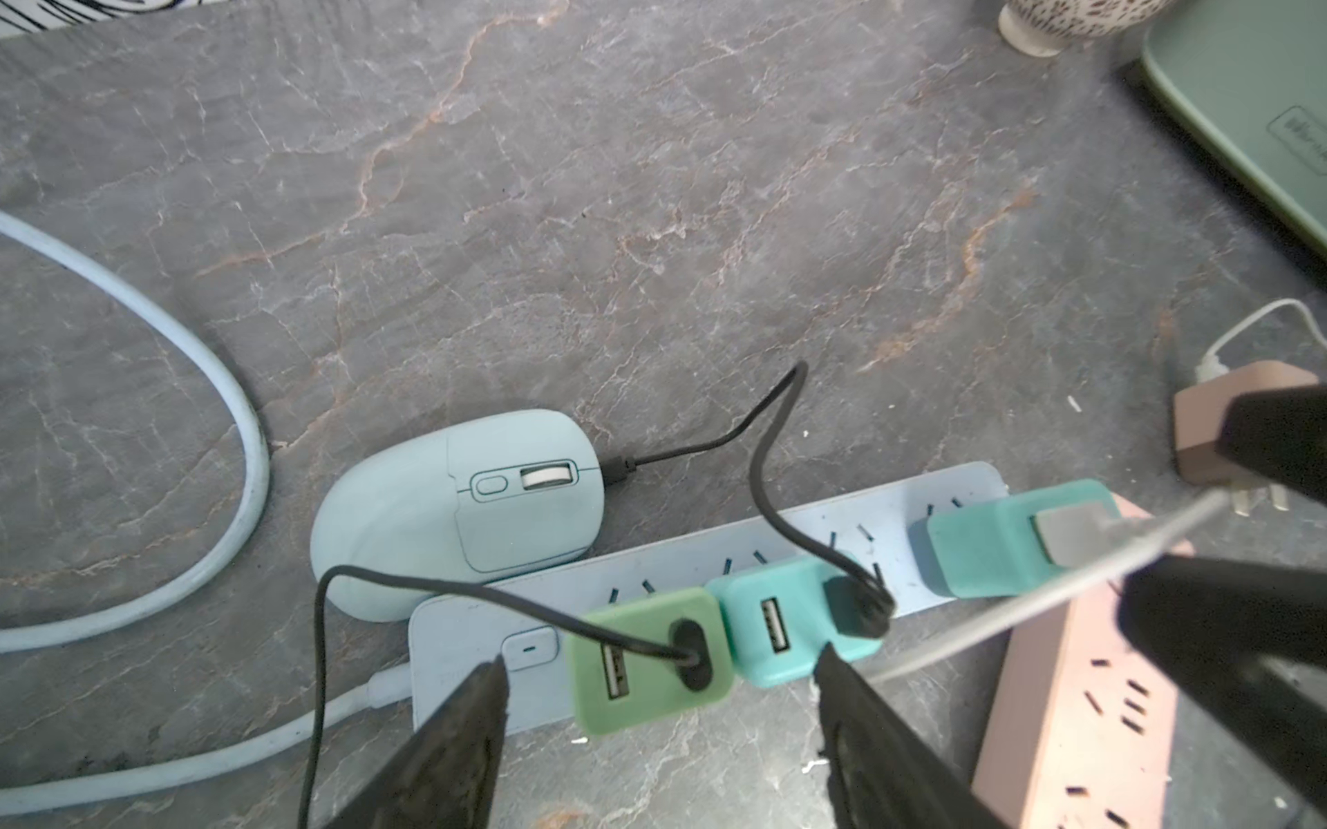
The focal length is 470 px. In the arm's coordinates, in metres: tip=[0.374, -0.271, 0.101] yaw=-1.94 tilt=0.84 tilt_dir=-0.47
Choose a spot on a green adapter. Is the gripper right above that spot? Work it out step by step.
Green adapter: pixel (629, 689)
Where the gripper would land: (650, 668)
Offset right in the image ~ -0.005 m
Offset up in the image ~ -0.004 m
Image right, in the arm's axes = (cos(yaw), sin(yaw)) = (cos(-1.94), sin(-1.94)) = (-0.361, -0.933)
Image up, in the arm's axes = (-sin(yaw), cos(yaw)) = (0.933, -0.361)
Move = offset right * image right + offset up * image up = -0.005 * (-0.361, -0.933) + (-0.004) * (0.933, -0.361) = (-0.002, 0.006) m
Goal = tip + move = (0.374, -0.271) + (-0.002, 0.006) = (0.372, -0.265) m
Length of the move = sqrt((-0.002)**2 + 0.006**2) = 0.006 m
Lined up (within 0.02 m)? 0.006 < 0.02, so yes
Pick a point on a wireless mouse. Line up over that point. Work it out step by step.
Wireless mouse: pixel (477, 502)
Where the gripper would land: (650, 668)
Offset right in the image ~ -0.057 m
Offset up in the image ~ 0.044 m
Image right, in the arm's axes = (cos(yaw), sin(yaw)) = (cos(-1.94), sin(-1.94)) = (-0.361, -0.933)
Image up, in the arm's axes = (-sin(yaw), cos(yaw)) = (0.933, -0.361)
Move = offset right * image right + offset up * image up = -0.057 * (-0.361, -0.933) + 0.044 * (0.933, -0.361) = (0.062, 0.037) m
Goal = tip + move = (0.374, -0.271) + (0.062, 0.037) = (0.436, -0.234) m
Length of the move = sqrt(0.062**2 + 0.037**2) = 0.072 m
Lined up already (within 0.02 m)? 0.072 >= 0.02, so no
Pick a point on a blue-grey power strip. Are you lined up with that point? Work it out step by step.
Blue-grey power strip: pixel (463, 631)
Where the gripper would land: (650, 668)
Offset right in the image ~ -0.058 m
Offset up in the image ~ 0.006 m
Image right, in the arm's axes = (cos(yaw), sin(yaw)) = (cos(-1.94), sin(-1.94)) = (-0.361, -0.933)
Image up, in the arm's axes = (-sin(yaw), cos(yaw)) = (0.933, -0.361)
Move = offset right * image right + offset up * image up = -0.058 * (-0.361, -0.933) + 0.006 * (0.933, -0.361) = (0.027, 0.052) m
Goal = tip + move = (0.374, -0.271) + (0.027, 0.052) = (0.401, -0.219) m
Length of the move = sqrt(0.027**2 + 0.052**2) = 0.059 m
Lined up (within 0.02 m)? 0.059 >= 0.02, so no
